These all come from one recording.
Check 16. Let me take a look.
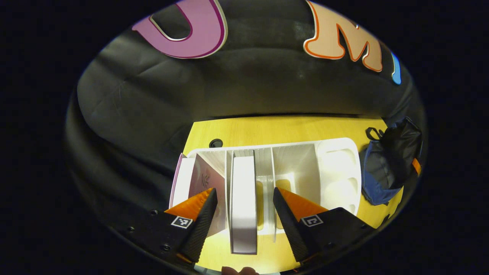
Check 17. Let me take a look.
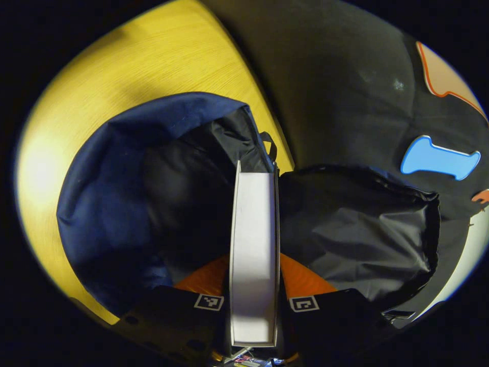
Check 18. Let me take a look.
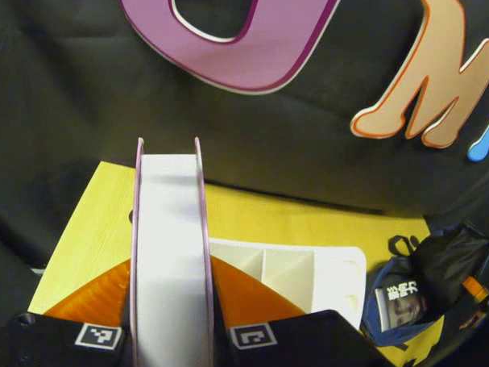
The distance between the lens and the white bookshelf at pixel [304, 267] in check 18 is 0.359 metres.
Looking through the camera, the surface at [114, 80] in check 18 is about 0.317 metres away.
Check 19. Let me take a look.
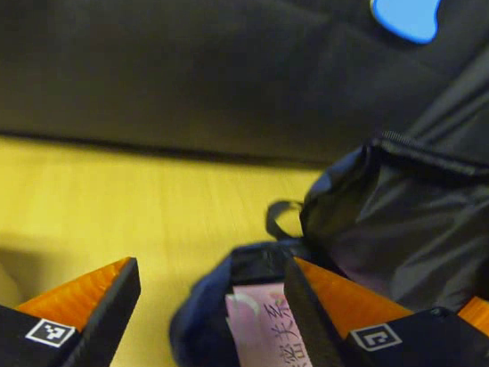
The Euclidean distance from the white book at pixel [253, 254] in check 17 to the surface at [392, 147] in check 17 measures 0.357 metres.
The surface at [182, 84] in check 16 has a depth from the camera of 0.299 metres.
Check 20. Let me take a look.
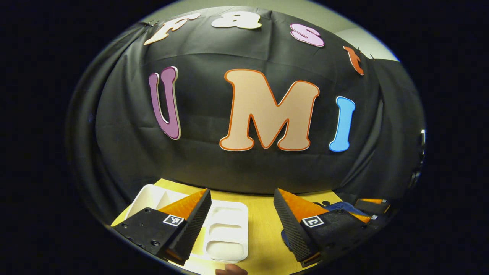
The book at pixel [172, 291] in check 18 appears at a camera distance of 0.107 metres.
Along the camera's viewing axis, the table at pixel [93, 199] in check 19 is 0.346 metres out.
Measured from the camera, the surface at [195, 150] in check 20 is 0.384 metres away.
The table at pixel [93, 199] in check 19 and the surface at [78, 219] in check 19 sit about 0.042 metres from each other.
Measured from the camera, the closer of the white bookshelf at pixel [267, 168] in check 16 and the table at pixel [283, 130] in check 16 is the white bookshelf.
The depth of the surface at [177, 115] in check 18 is 0.383 metres.
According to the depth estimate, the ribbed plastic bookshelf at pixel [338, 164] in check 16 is 0.183 metres from the camera.
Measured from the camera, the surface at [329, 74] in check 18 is 0.304 metres away.
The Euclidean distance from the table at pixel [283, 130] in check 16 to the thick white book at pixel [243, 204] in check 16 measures 0.367 metres.
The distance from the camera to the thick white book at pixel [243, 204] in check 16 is 0.122 metres.
